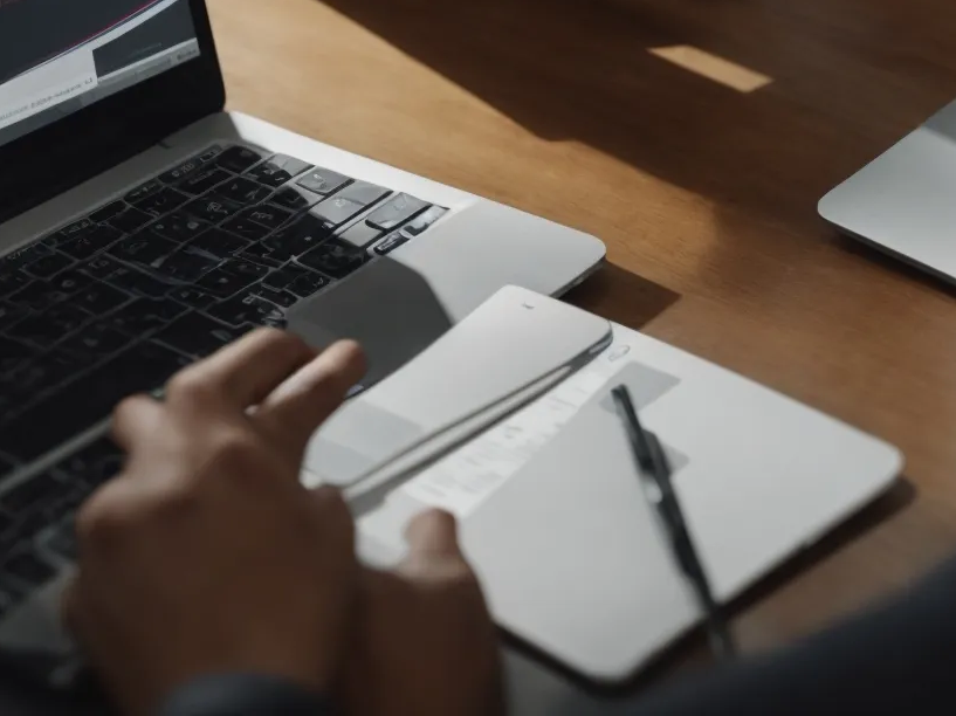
Prompt: What is the depth value of the white notebook? Reply in plain English.
Response: Depth: 106.4cm.

Prompt: What is the distance between the camera and the black pen? Reply in plain English.
Response: It's roughly 104.9cm from the lens.

Prompt: So how far away from us is the spot at 18,435 in this picture? Reply in plain English.
Response: Somewhere near 107.4cm.

Prompt: How far does the laptop keyboard at 26,376 lie from the point of view of this shot? Reply in plain English.
Response: Looks like 110.7cm.

